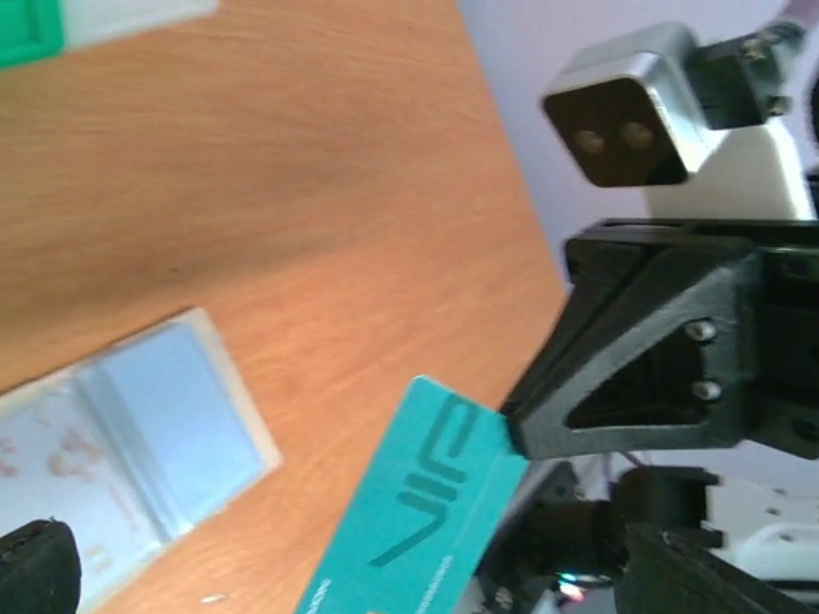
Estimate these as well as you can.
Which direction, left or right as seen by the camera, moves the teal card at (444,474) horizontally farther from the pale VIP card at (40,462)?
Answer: right
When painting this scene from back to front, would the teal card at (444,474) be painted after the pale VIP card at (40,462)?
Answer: yes
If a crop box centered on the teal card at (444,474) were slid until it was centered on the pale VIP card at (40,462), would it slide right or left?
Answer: left
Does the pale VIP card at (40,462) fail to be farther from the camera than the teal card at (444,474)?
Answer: no
